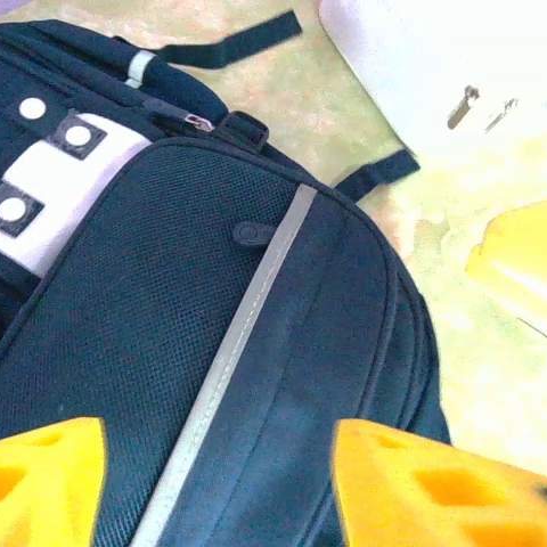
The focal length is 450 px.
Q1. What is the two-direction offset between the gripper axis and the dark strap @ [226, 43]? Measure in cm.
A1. Right 0.3 cm / up 5.6 cm.

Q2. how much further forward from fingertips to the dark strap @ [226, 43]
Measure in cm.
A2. 41.5 cm.

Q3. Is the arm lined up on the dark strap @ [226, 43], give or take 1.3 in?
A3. No.

